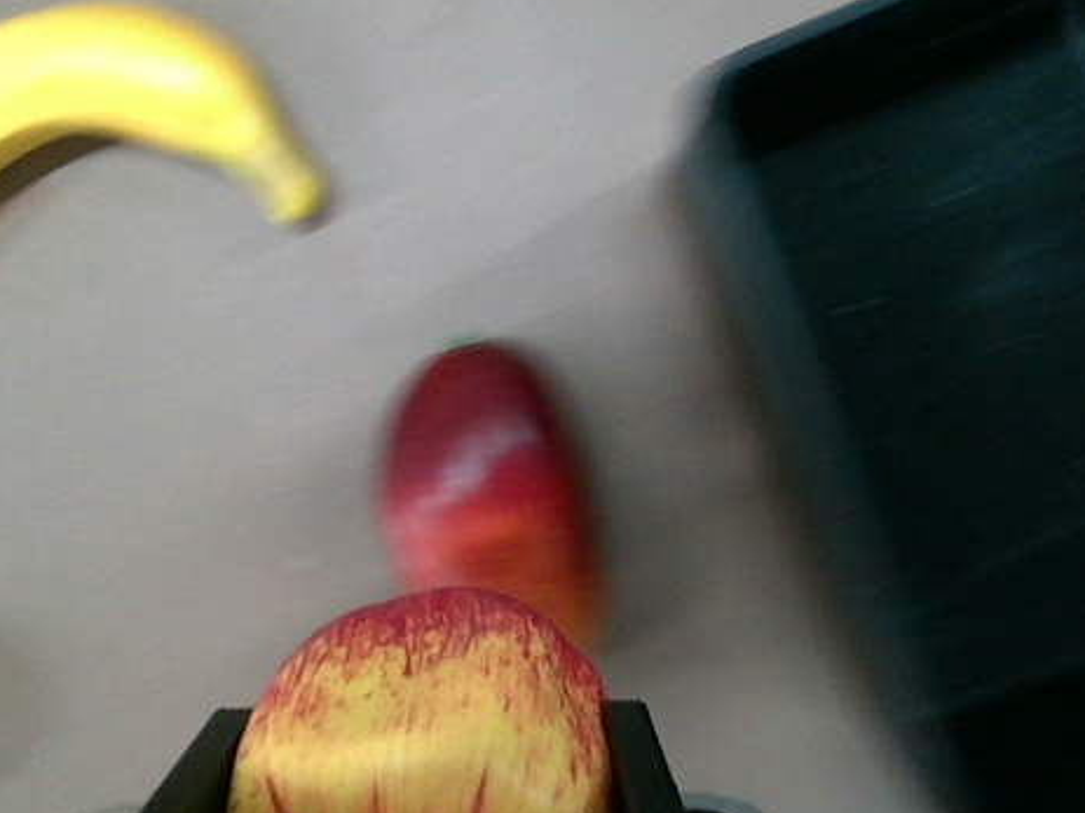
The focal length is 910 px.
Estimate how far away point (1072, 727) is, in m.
0.298
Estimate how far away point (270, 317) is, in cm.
30.5
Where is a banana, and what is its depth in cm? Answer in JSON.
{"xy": [101, 66], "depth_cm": 26.4}
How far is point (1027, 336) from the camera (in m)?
0.301
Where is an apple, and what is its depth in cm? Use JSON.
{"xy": [420, 804], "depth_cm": 11.6}
